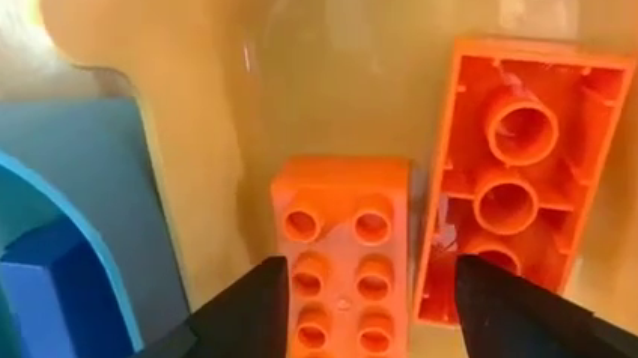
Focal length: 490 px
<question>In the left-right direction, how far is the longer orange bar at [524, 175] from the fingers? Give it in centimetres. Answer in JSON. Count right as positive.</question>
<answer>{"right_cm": 3.0}</answer>
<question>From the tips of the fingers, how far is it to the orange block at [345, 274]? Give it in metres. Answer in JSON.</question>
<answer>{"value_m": 0.008}</answer>
